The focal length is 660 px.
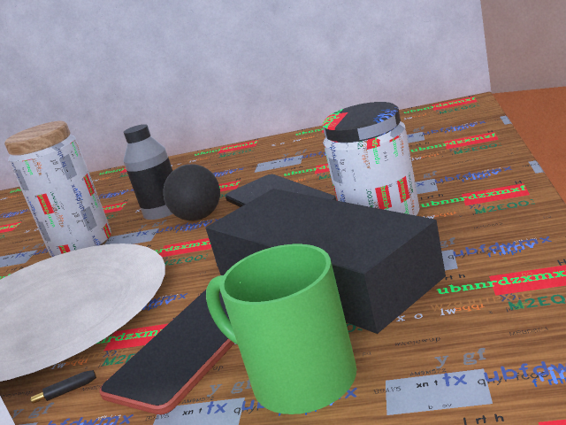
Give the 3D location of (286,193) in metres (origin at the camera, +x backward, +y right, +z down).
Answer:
(-0.643, 0.003, -0.019)

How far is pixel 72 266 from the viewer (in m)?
0.721

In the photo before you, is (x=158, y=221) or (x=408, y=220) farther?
(x=158, y=221)

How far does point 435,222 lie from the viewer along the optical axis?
20.39 inches

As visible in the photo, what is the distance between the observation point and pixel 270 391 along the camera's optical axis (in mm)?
433

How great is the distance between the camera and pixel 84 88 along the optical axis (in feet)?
3.611

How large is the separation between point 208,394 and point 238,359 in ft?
0.131

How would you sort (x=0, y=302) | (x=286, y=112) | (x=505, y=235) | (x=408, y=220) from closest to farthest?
(x=408, y=220)
(x=505, y=235)
(x=0, y=302)
(x=286, y=112)

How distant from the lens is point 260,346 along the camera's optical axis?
41.6cm

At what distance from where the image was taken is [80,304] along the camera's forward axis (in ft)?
2.123

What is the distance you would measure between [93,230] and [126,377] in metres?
0.296

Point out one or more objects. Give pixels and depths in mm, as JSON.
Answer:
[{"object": "mug", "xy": [286, 330], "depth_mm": 407}, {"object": "jar", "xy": [57, 188], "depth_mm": 728}, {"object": "box", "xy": [356, 245], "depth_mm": 509}]

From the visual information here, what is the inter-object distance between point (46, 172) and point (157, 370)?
31.7 centimetres

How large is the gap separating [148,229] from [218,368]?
328 mm

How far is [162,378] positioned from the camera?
0.492m

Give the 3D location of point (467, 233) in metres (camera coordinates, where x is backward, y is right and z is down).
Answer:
(-0.596, 0.167, 0.019)

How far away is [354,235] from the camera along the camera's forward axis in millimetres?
527

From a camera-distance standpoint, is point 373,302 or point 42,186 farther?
point 42,186
